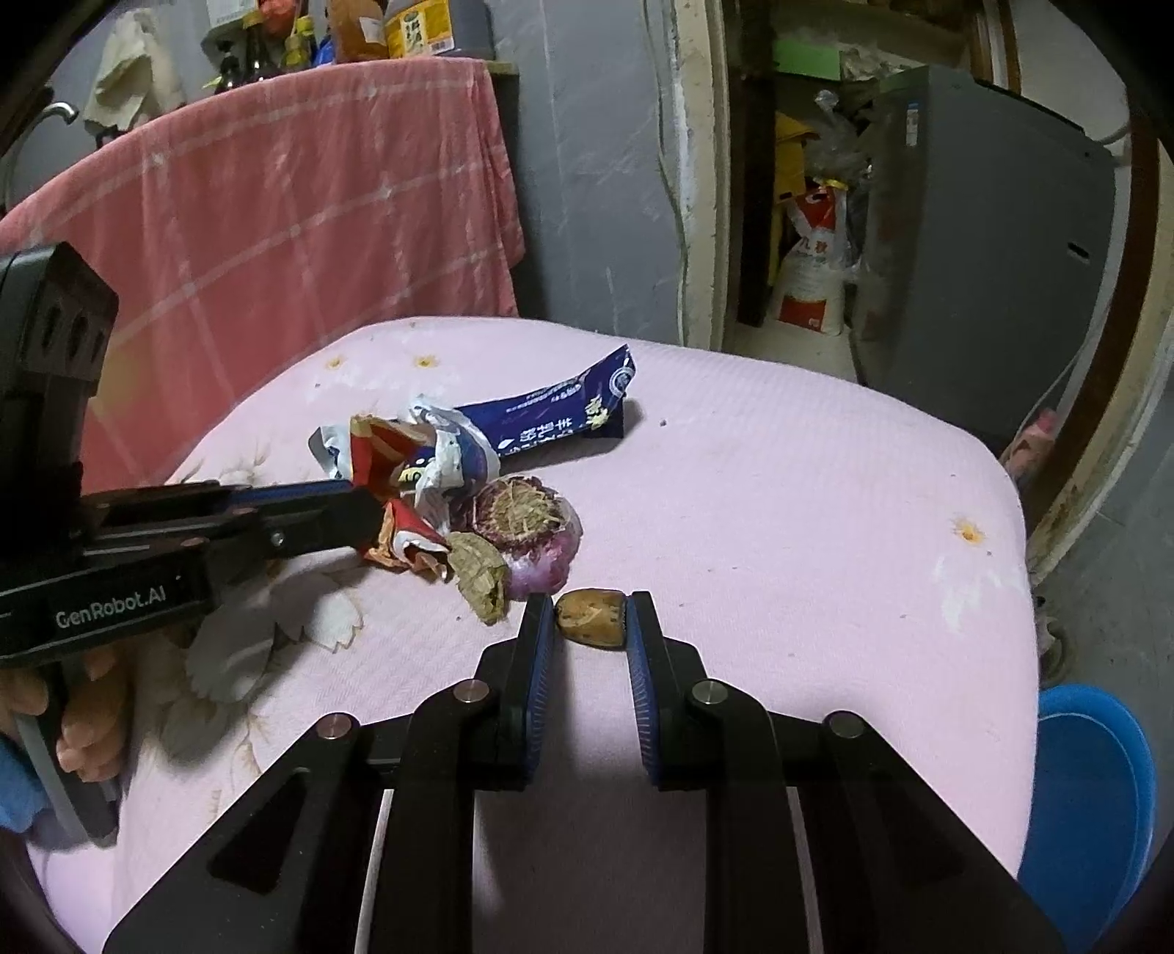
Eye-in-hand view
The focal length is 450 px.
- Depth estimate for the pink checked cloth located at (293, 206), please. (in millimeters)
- around 252mm
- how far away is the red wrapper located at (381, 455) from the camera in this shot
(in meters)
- around 0.14m
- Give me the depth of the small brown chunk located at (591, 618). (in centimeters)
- around 12cm
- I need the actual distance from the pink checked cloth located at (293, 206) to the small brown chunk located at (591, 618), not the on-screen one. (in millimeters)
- around 376mm
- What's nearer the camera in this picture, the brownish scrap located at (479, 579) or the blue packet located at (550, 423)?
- the brownish scrap
